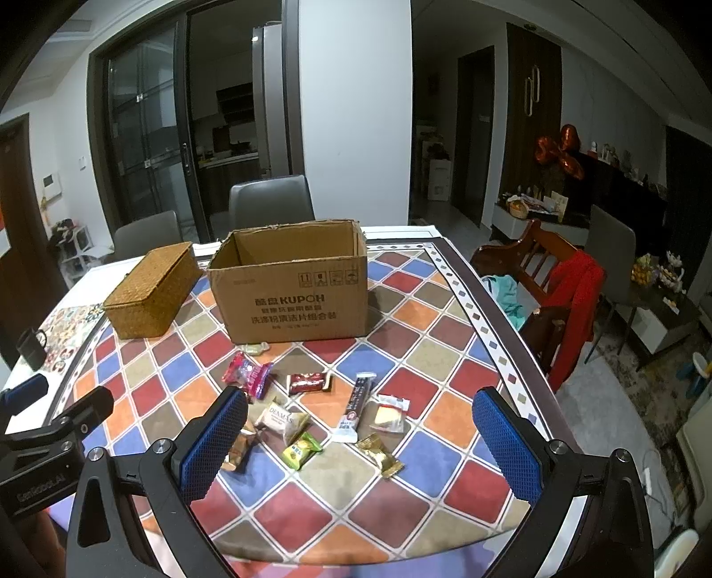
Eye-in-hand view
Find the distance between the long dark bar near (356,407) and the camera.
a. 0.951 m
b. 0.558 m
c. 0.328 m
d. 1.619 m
c
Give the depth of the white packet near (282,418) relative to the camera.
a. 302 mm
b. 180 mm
a
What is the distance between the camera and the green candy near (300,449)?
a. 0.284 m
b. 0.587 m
a
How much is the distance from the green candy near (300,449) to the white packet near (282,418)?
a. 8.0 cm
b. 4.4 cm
b
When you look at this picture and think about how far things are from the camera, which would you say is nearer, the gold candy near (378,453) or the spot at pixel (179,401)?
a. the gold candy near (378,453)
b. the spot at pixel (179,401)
a
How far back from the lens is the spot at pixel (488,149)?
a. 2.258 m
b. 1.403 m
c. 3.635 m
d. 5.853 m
a
